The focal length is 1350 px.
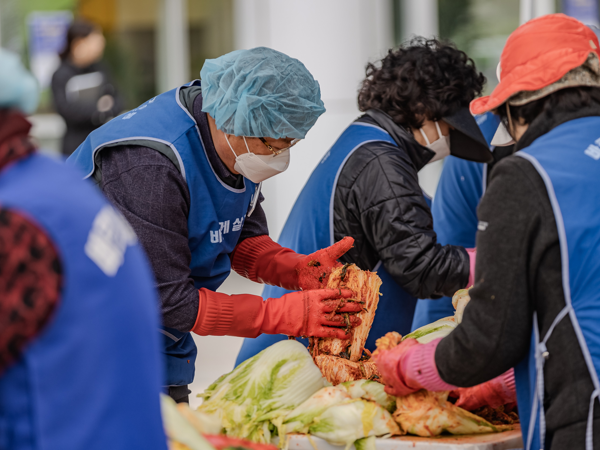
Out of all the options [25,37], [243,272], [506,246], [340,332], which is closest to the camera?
[506,246]

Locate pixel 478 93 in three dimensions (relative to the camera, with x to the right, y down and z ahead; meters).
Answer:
(0.83, -0.61, 6.25)

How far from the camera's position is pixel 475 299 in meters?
3.55

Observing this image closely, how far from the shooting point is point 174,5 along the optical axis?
18.3m

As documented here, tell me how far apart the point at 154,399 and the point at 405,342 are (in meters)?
1.70

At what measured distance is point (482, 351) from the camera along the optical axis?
353cm

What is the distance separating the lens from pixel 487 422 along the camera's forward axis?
4.32m

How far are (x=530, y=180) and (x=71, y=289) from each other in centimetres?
154

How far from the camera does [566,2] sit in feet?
52.7

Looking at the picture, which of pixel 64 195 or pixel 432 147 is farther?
pixel 432 147

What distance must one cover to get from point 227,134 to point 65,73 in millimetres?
9889

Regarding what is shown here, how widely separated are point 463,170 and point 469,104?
4.76 feet

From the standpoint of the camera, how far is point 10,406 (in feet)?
7.18

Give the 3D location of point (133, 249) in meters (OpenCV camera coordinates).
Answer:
(-0.31, 0.05, 2.54)

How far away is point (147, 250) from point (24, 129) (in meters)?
2.18

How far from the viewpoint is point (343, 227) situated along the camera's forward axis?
18.9ft

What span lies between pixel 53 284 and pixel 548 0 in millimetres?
13884

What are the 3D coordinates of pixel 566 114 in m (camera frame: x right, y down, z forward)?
(0.72, -0.30, 3.63)

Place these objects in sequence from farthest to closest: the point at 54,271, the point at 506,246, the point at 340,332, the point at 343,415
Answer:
the point at 340,332 > the point at 343,415 > the point at 506,246 > the point at 54,271

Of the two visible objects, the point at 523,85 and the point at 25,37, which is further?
the point at 25,37

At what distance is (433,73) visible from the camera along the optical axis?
5936mm

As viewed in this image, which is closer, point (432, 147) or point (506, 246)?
point (506, 246)

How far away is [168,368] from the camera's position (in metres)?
5.05
